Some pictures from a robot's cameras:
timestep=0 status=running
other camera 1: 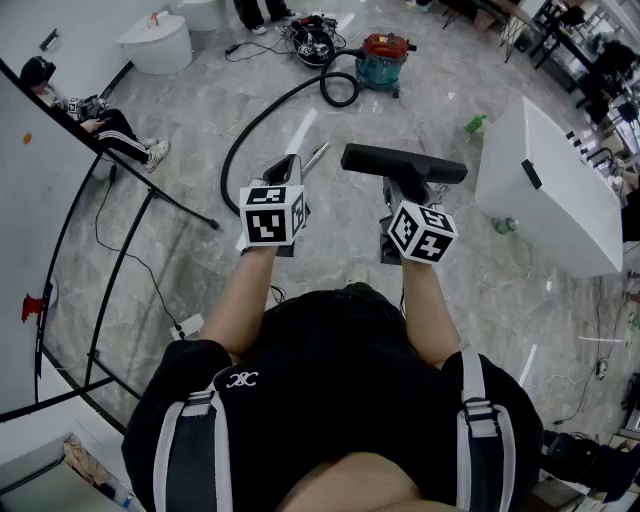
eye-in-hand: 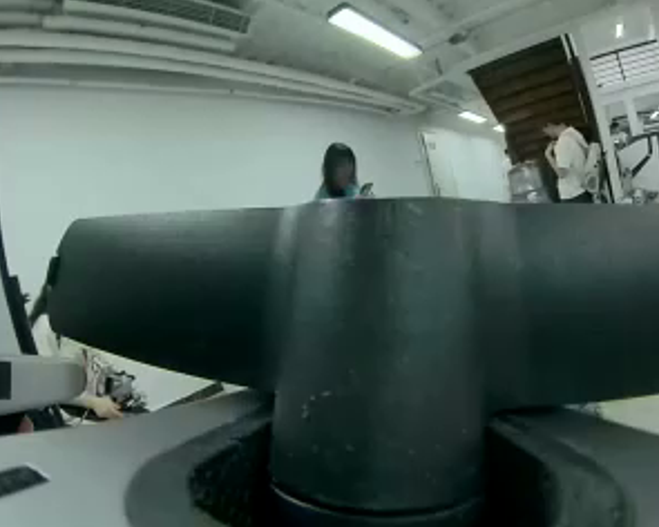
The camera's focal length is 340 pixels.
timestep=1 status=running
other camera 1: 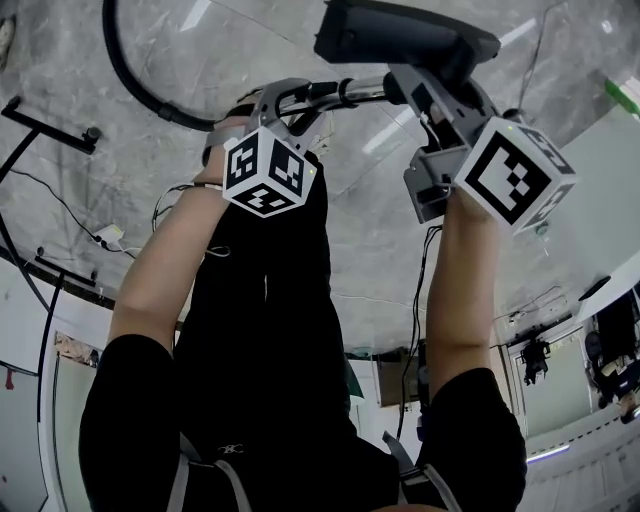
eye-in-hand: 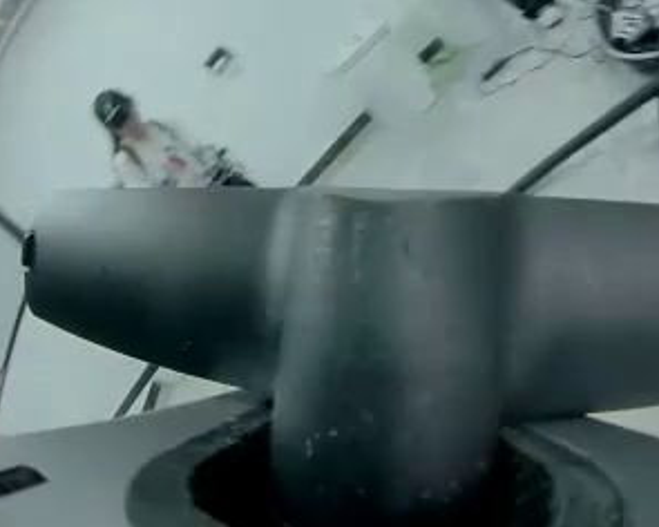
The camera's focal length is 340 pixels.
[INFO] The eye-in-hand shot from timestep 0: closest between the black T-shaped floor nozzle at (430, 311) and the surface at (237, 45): black T-shaped floor nozzle at (430, 311)
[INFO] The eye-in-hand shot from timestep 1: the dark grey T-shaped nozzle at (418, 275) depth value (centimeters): 8
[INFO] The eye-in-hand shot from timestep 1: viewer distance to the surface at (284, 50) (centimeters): 194
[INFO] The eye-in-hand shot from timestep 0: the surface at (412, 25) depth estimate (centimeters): 275
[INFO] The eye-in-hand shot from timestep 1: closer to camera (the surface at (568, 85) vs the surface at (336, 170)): surface at (568, 85)
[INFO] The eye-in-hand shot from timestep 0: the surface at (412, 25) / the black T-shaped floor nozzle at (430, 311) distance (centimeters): 364
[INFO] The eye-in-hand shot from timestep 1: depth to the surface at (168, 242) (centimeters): 10
